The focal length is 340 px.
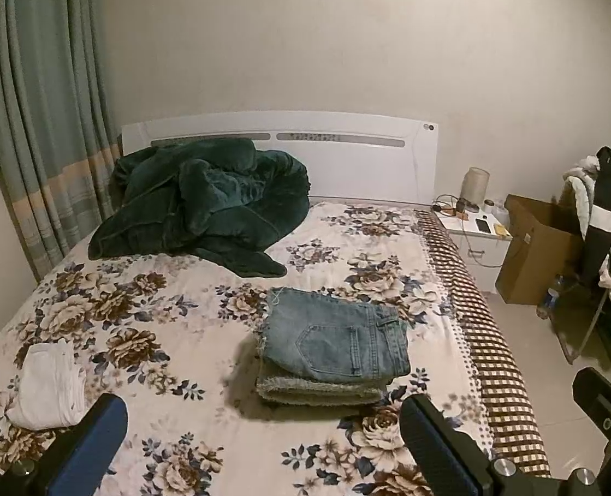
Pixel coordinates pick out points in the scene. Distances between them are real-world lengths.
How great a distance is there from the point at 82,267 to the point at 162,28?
1301mm

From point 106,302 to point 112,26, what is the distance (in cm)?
156.1

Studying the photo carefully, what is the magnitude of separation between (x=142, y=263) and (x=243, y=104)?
99.0 centimetres

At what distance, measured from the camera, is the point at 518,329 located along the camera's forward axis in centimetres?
160.8

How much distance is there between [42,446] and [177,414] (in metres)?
0.363

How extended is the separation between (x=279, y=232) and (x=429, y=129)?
1005 millimetres

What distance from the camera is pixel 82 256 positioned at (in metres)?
1.174

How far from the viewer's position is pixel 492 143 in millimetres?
1631

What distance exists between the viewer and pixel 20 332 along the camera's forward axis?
78.1 cm

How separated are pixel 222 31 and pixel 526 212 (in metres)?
1.877

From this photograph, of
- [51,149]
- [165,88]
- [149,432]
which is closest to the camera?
[149,432]

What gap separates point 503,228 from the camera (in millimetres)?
1661

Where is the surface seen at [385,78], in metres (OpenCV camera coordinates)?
(0.422, -0.865, 1.517)

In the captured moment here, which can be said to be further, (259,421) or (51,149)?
(51,149)

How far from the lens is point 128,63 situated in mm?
1475

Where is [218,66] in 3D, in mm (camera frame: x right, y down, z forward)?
(-408, -958, 1511)

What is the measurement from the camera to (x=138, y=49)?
1.434 metres

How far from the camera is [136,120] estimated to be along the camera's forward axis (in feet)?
5.429

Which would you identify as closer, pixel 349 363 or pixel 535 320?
pixel 349 363

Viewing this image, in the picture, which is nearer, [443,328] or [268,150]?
[443,328]

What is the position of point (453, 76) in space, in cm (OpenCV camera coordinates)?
(79.2, -91.6, 146.8)

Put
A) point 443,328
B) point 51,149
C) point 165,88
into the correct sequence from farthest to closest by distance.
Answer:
point 165,88, point 51,149, point 443,328

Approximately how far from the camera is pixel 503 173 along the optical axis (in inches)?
67.67
